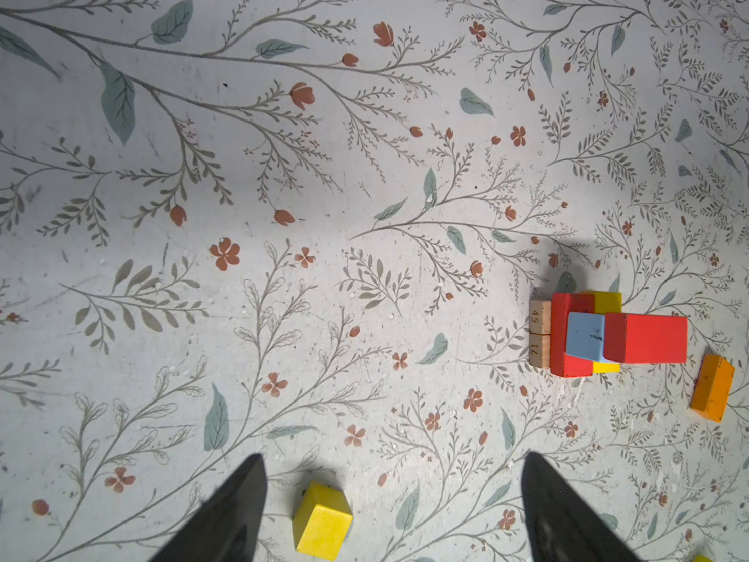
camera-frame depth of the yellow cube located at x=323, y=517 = 19.5 centimeters
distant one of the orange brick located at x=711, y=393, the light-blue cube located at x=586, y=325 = The orange brick
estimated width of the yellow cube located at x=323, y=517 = 3.3 centimeters
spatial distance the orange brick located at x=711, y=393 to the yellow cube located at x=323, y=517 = 39.1 centimeters
